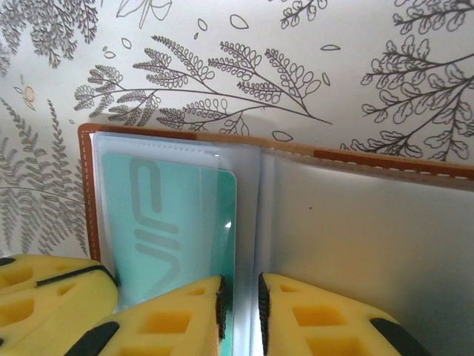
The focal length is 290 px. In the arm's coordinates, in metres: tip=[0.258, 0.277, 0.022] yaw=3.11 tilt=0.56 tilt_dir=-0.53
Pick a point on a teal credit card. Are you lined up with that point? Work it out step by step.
Teal credit card: at (170, 211)
Spot straight below the gripper: (242, 288)
Gap right in the image ≈ -0.023 m
Gap up in the image ≈ 0.024 m
Image right, in the arm's axes = (cos(yaw), sin(yaw)) = (cos(3.11), sin(3.11)) = (-1.000, 0.032)
Image up, in the arm's axes = (-sin(yaw), cos(yaw)) = (-0.032, -1.000)
Move = gap right × image right + gap up × image up = -0.023 × (-1.000, 0.032) + 0.024 × (-0.032, -1.000) = (0.022, -0.025) m
New position = tip + move = (0.258, 0.277) + (0.022, -0.025) = (0.280, 0.252) m
Distance to move = √(0.022² + (-0.025)²) = 0.033 m
Lined up (within 0.02 m)? 0.033 ≥ 0.02, so no
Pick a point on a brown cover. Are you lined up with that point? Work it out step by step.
Brown cover: at (448, 172)
Spot straight below the gripper: (242, 288)
Gap right in the image ≈ 0.052 m
Gap up in the image ≈ 0.040 m
Image right, in the arm's axes = (cos(yaw), sin(yaw)) = (cos(3.11), sin(3.11)) = (-1.000, 0.032)
Image up, in the arm's axes = (-sin(yaw), cos(yaw)) = (-0.032, -1.000)
Move = gap right × image right + gap up × image up = 0.052 × (-1.000, 0.032) + 0.040 × (-0.032, -1.000) = (-0.053, -0.038) m
New position = tip + move = (0.258, 0.277) + (-0.053, -0.038) = (0.205, 0.239) m
Distance to move = √((-0.053)² + (-0.038)²) = 0.065 m
Lined up (within 0.02 m)? 0.065 ≥ 0.02, so no
